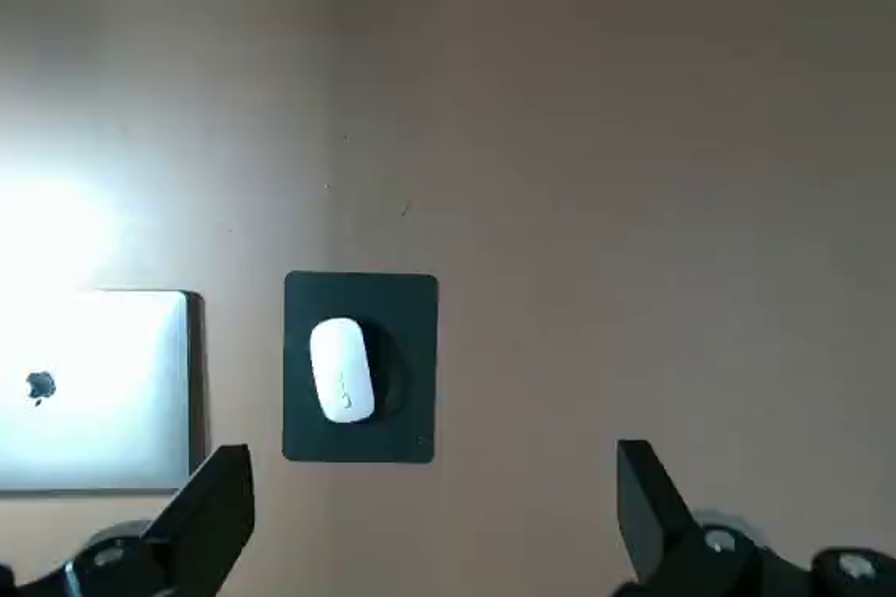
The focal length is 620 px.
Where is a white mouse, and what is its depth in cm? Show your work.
Location: (341, 373)
Opposite edges: (332, 318), (349, 421)
Size in pixels = sqrt((349 - 332)**2 + (421 - 318)**2) = 104 px
Real size ~ 10.9 cm
Depth = focal length * real size / size in pixels = 620 * 10.9 / 104 = 65.0 cm
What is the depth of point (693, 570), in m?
0.09
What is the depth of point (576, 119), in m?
0.66
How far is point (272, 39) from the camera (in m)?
0.65
